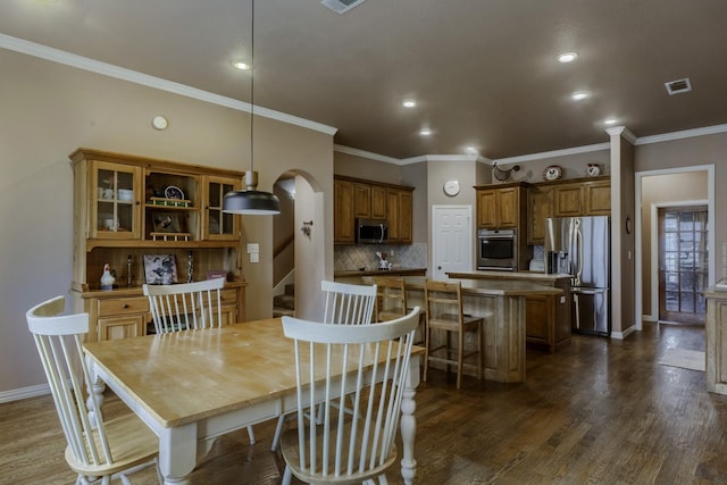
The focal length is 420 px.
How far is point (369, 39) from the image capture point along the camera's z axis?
309 centimetres

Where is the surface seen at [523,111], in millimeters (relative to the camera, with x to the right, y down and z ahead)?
(1826, -1495, 4766)

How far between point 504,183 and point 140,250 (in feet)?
17.7

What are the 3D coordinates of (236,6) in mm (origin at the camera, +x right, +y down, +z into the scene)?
(-814, -1519, 2678)

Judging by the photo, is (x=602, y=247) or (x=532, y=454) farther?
(x=602, y=247)

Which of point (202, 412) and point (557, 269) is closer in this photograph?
point (202, 412)

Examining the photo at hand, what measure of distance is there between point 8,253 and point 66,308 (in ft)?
1.90

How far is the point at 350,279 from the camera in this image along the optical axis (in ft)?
20.0

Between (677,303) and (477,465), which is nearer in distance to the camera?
(477,465)

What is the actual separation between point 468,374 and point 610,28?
305 cm

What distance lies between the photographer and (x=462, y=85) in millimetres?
3998

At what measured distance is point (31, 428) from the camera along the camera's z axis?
2.75 m

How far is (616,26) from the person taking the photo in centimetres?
291

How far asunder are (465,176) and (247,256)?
416 centimetres

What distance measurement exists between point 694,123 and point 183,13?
19.3ft

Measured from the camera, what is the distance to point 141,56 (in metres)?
3.37

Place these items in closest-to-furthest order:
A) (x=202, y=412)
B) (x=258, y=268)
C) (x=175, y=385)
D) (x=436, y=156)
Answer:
(x=202, y=412) → (x=175, y=385) → (x=258, y=268) → (x=436, y=156)

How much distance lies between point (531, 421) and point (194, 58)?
149 inches

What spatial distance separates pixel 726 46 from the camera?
125 inches

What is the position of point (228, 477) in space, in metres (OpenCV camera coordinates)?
(-0.71, 1.25, 2.21)

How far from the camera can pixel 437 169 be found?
711cm

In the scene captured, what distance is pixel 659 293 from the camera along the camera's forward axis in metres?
7.07

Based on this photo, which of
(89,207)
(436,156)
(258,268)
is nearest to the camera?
(89,207)
